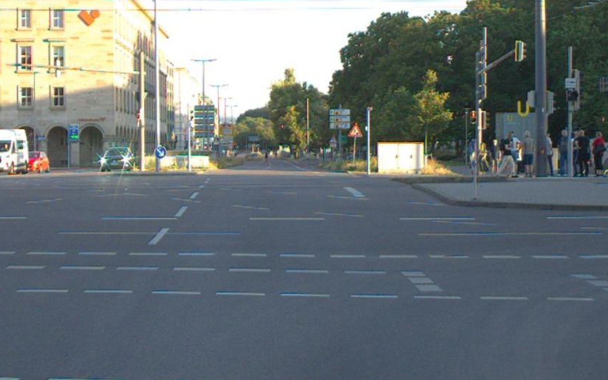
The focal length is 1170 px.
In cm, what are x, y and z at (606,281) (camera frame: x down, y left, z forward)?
(101, -353, 1374)

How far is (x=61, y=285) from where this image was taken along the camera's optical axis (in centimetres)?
1264

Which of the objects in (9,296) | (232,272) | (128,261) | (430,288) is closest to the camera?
(9,296)

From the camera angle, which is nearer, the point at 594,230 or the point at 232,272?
the point at 232,272

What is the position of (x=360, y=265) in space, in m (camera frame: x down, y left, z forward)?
(0.92, -0.73, 15.27)

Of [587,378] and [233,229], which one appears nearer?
[587,378]

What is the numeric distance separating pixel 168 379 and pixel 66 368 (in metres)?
0.80

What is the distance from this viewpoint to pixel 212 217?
2292 centimetres

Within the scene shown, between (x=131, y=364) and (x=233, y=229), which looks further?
(x=233, y=229)

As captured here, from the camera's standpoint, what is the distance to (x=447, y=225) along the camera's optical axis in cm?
2130

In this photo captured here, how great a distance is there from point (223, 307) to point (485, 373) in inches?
144

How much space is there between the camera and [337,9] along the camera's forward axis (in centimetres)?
3918

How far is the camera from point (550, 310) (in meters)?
11.5

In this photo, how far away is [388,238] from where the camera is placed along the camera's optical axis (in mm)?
18608

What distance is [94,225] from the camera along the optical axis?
69.7 feet

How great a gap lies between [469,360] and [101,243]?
9.98m

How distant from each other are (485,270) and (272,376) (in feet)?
23.3

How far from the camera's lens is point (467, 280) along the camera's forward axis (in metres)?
13.6

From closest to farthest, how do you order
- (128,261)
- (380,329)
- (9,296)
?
(380,329) < (9,296) < (128,261)

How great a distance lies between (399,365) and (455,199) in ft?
60.4

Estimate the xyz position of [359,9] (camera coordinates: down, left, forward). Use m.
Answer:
(-5.78, -1.87, 39.17)

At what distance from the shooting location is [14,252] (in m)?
16.3

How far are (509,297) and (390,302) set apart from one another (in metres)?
1.40
